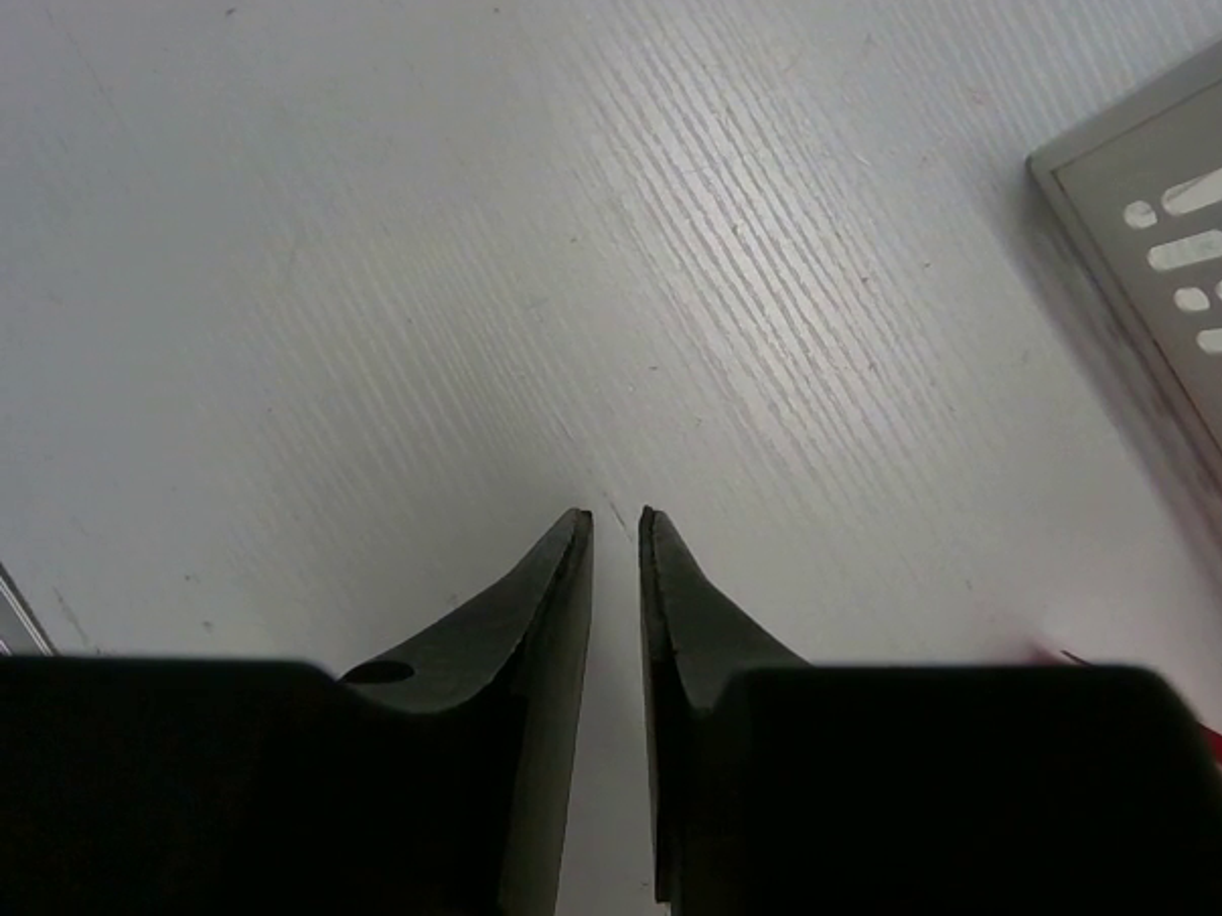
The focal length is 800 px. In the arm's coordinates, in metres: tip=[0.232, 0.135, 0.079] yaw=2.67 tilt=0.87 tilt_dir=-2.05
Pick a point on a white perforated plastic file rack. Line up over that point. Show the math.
White perforated plastic file rack: pixel (1172, 187)
Going straight down, the gripper lands at: (623, 497)
Offset right in the image ≈ 0.123 m
Offset up in the image ≈ 0.074 m
Image right, in the arm's axes = (cos(yaw), sin(yaw)) = (cos(2.67), sin(2.67)) = (-0.891, 0.454)
Image up, in the arm's axes = (-sin(yaw), cos(yaw)) = (-0.454, -0.891)
Move = offset right * image right + offset up * image up = 0.123 * (-0.891, 0.454) + 0.074 * (-0.454, -0.891) = (-0.143, -0.010) m
New position = tip + move = (0.232, 0.135) + (-0.143, -0.010) = (0.089, 0.125) m
Distance to move = sqrt((-0.143)^2 + (-0.010)^2) = 0.143 m
Lined up before the move (within 0.02 m)? 0.143 >= 0.02, so no
